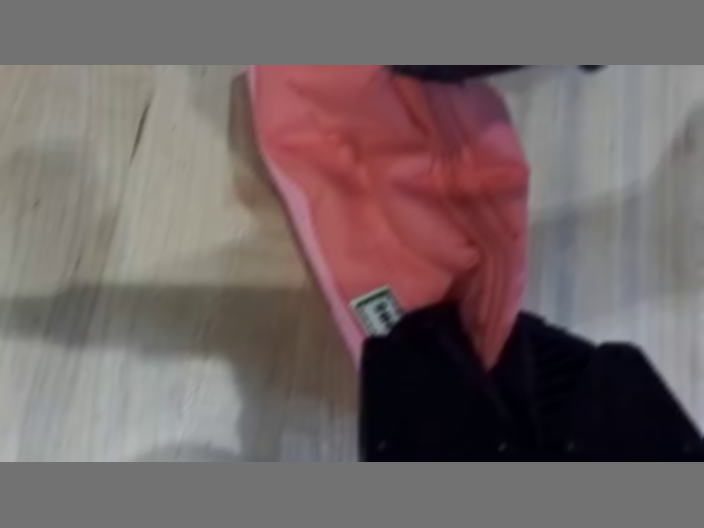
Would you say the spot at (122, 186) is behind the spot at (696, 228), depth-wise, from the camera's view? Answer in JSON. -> {"estimate": false}
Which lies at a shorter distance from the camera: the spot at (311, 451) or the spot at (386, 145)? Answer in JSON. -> {"estimate": "spot at (386, 145)"}
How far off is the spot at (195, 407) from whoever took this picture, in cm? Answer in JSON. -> {"estimate_cm": 22.1}
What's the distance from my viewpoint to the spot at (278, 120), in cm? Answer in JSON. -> {"estimate_cm": 20.1}
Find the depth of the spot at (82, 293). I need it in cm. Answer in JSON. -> {"estimate_cm": 21.8}
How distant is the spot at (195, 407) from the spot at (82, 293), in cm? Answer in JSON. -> {"estimate_cm": 7.2}
